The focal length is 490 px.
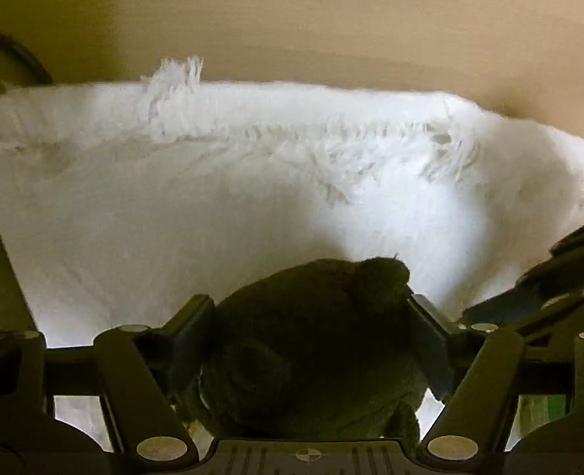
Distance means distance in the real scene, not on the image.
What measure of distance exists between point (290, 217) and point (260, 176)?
2.8 cm

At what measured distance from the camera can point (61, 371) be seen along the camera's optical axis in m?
0.091

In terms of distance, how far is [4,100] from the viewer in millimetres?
179

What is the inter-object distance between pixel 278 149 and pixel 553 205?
9.16 inches

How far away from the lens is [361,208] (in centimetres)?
27.7

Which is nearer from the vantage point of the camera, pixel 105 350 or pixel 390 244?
pixel 105 350

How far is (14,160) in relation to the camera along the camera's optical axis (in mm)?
189

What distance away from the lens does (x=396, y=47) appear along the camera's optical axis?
0.282 meters

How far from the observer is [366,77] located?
297 millimetres

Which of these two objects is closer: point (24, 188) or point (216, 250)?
point (24, 188)

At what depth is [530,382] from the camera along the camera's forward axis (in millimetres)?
88

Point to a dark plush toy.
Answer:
[312, 345]

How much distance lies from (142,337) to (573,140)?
38.8 centimetres

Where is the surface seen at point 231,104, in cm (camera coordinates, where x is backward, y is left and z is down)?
(-23.2, 2.9, -6.4)

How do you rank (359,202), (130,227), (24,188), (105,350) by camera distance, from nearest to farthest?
1. (105,350)
2. (24,188)
3. (130,227)
4. (359,202)

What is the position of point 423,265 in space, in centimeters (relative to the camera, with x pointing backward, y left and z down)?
(-30.2, -8.2, 1.8)

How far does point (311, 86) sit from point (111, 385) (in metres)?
0.200

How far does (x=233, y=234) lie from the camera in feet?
0.834

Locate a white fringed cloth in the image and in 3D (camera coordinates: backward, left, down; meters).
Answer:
(239,180), at (-0.249, 0.026, -0.029)
